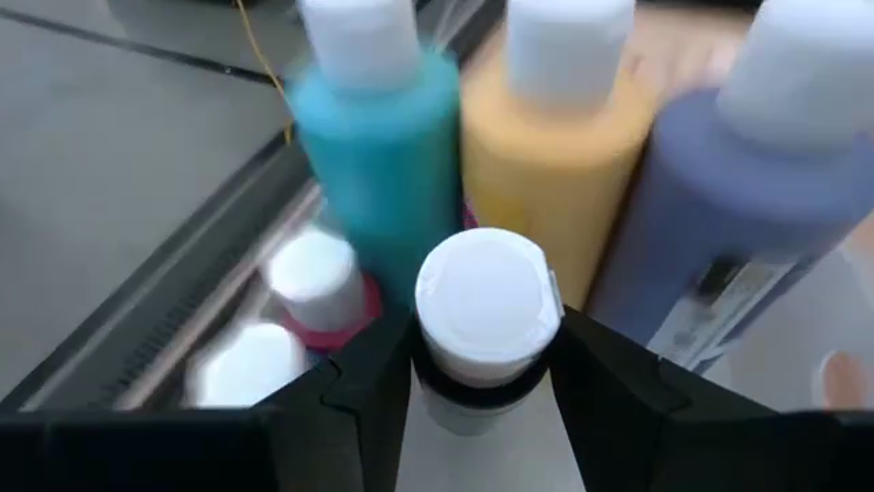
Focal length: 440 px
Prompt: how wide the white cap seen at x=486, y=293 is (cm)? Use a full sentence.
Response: The span of the white cap seen at x=486, y=293 from edge to edge is 2.6 cm.

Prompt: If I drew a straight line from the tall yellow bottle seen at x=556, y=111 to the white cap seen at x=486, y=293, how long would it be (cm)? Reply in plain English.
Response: Straight-line distance, the tall yellow bottle seen at x=556, y=111 to the white cap seen at x=486, y=293: 4.8 cm.

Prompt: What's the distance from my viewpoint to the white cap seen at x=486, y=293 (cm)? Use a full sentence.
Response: The range from the camera to the white cap seen at x=486, y=293 is 8.4 cm.

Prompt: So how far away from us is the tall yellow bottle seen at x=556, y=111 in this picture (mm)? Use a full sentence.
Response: The tall yellow bottle seen at x=556, y=111 has a depth from the camera of 102 mm.

